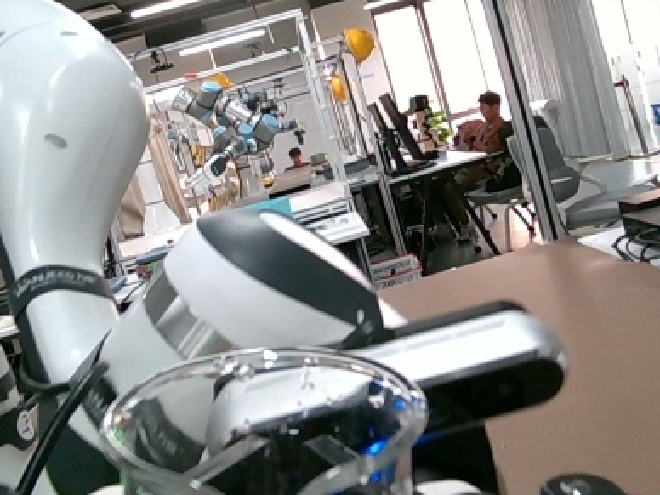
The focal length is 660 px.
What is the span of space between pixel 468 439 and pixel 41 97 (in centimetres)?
33.9

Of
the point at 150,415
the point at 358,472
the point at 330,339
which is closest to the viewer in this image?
the point at 358,472

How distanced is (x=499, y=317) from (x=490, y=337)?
10 mm

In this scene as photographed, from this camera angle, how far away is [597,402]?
0.742 metres

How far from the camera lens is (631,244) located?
4.196ft

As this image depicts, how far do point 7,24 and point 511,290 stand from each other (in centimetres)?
97.4

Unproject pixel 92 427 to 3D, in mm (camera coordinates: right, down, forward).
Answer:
(-110, 83, 312)

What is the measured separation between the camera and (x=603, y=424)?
697 millimetres

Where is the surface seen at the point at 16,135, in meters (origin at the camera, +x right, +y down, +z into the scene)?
(-0.201, -0.072, 0.418)

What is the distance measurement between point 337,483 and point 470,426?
125 mm

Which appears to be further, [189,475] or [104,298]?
[104,298]

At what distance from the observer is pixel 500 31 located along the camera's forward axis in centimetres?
137.4

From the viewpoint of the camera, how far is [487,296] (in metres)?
1.221

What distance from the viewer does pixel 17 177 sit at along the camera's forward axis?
411 millimetres

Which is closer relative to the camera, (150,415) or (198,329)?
(150,415)

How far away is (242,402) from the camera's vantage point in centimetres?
13.1

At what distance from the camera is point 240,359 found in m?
0.145
